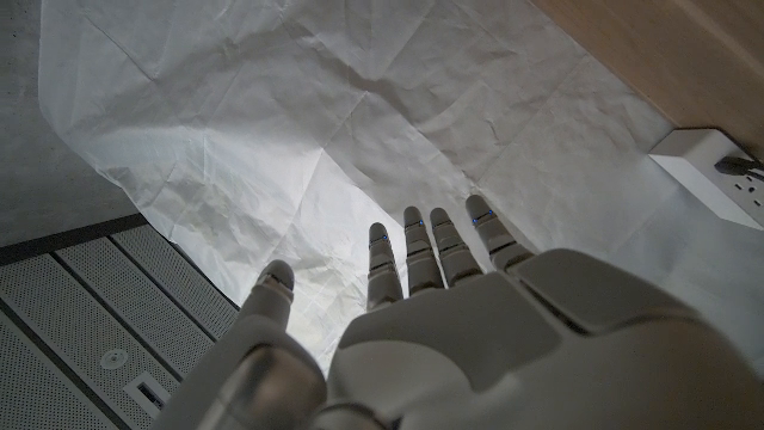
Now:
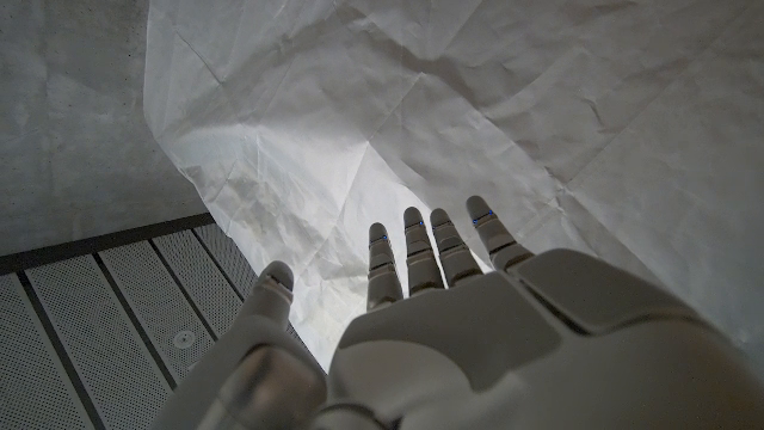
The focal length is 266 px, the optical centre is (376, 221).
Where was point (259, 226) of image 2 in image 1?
[210, 228]
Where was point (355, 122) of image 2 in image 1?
[309, 130]
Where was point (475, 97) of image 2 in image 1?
[410, 114]
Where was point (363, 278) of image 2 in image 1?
[322, 270]
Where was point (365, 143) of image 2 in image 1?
[320, 150]
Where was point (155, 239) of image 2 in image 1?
[61, 251]
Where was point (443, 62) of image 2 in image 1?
[384, 83]
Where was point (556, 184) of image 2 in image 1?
[470, 183]
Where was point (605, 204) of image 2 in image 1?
[501, 196]
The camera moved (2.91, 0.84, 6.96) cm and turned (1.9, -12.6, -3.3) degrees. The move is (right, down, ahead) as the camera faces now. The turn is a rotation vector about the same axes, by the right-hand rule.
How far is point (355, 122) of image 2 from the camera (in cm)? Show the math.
Match in image 1: (309, 130)
Lens distortion: small
Corrected for the turn = (309, 130) rotated by (-1.9, 12.6, 3.3) degrees = (374, 140)
Parallax in x = 374 - 355 = 19 px
Pixels from centre = 374 - 376 = -2 px
Depth = (focal length * move right - pixels from centre * move ahead) / parallax = (266 * 2.91 - (-2) * 6.96) / 19 = (774.06 - (-13.92)) / 19 = 787.98 / 19 = 41.5 cm
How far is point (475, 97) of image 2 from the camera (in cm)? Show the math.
Match in image 1: (410, 114)
Lens distortion: small, but non-square pixels can throw off triangulation
Depth ≈ 35.3 cm
